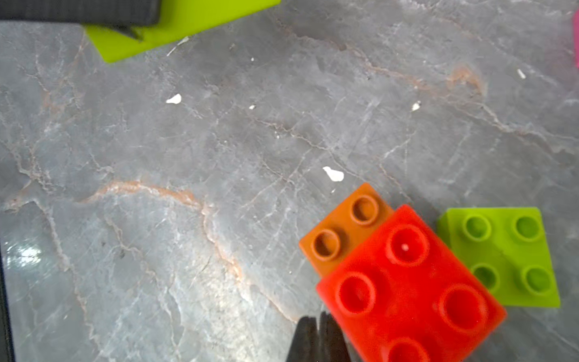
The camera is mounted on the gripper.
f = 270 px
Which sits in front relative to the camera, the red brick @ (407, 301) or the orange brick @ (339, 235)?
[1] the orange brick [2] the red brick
2
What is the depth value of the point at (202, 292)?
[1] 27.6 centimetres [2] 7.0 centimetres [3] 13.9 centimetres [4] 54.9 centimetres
3
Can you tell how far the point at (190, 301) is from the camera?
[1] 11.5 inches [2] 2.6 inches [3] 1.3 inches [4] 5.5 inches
4
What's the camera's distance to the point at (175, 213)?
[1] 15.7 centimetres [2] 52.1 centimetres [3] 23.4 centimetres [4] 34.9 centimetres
1
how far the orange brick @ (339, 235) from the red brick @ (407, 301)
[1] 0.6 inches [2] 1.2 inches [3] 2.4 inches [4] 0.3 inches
2
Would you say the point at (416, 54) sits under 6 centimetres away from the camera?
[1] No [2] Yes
1
